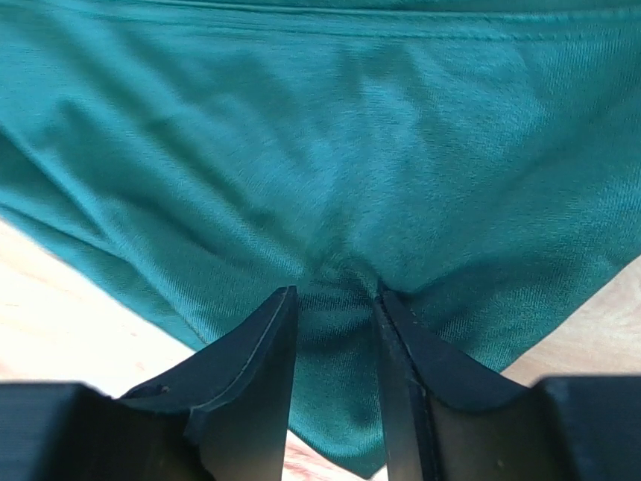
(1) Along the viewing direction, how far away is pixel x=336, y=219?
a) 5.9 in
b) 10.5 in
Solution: a
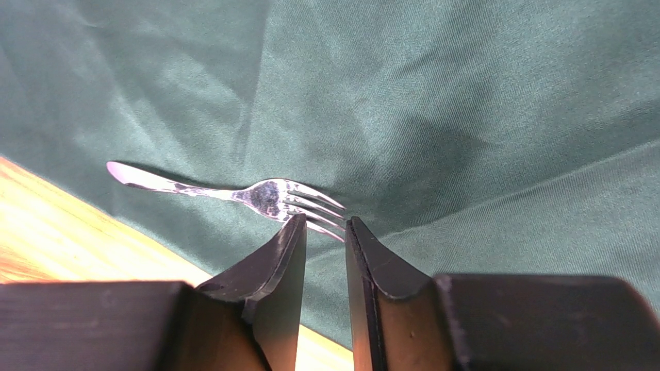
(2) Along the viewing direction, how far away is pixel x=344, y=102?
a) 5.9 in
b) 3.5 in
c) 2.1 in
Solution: a
